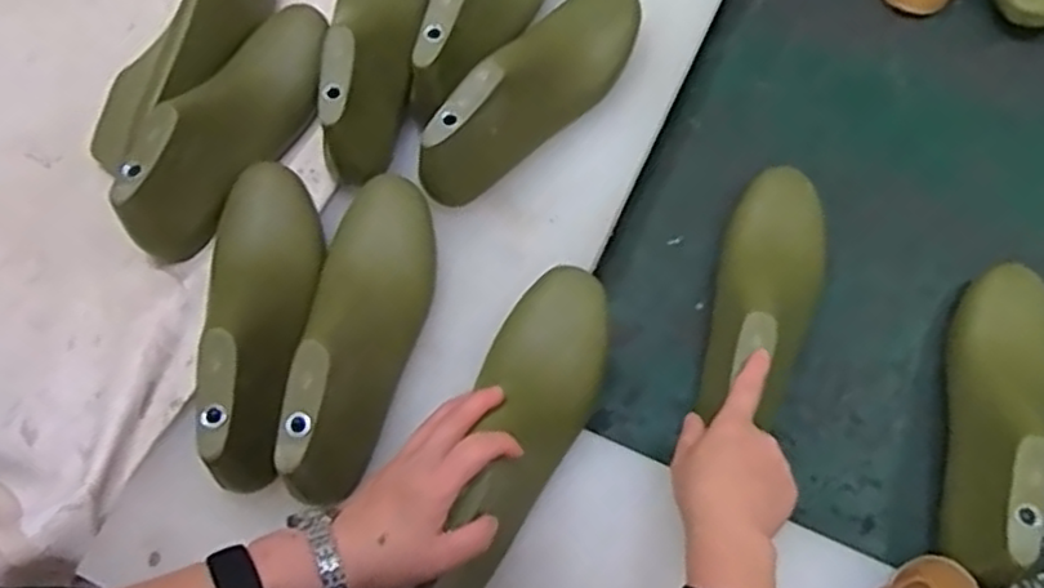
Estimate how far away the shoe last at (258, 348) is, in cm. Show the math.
Endpoints: (279, 163), (229, 491)
Physical size: about 24.9 cm
Size in the image = sqrt((279 - 229)^2 + (491 - 163)^2) = 332 px
Focal length: about 830 px
Depth = focal length * physical size / size in the image = 830 * 24.9 / 332 = 62.2 cm
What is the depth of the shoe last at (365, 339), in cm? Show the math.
Endpoints: (407, 179), (304, 503)
Physical size: about 25.1 cm
Size in the image = sqrt((407 - 304)^2 + (503 - 179)^2) = 340 px
Depth = focal length * physical size / size in the image = 830 * 25.1 / 340 = 61.3 cm
